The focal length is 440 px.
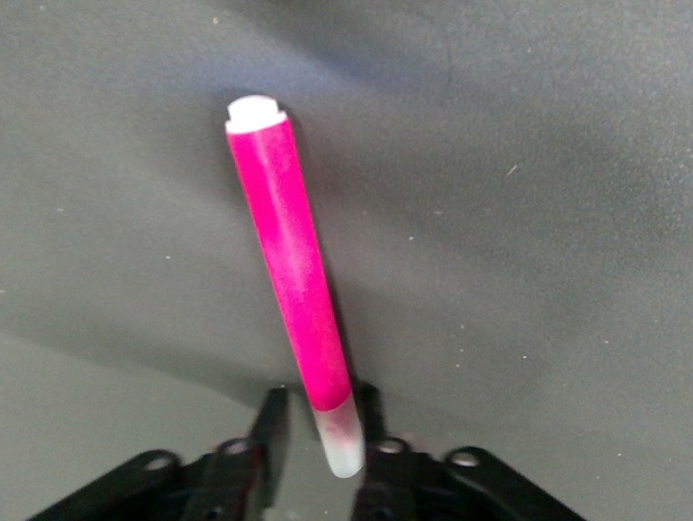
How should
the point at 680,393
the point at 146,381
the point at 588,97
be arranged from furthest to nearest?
the point at 146,381
the point at 680,393
the point at 588,97

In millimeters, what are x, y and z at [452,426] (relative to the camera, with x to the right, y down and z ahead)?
(38, 60, 155)

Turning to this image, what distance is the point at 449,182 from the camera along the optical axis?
11.2 cm

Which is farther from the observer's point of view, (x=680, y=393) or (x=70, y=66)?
(x=680, y=393)

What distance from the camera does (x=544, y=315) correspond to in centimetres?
12.7

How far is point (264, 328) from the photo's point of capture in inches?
5.68

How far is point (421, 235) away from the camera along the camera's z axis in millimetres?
120

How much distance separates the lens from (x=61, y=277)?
0.146 meters

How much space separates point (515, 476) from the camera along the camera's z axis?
0.102 m

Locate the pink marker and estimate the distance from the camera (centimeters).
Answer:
(297, 298), 12.0 centimeters

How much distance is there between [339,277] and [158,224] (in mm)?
56

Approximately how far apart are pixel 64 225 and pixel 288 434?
0.103 metres

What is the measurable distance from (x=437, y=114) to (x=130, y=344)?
130mm

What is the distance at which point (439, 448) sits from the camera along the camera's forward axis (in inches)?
6.35

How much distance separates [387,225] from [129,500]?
0.297 ft

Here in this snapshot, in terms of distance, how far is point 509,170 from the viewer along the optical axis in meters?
0.109

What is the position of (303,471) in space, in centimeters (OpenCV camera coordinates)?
(-1.8, 8.7, 17.9)

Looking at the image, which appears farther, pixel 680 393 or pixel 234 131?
pixel 680 393
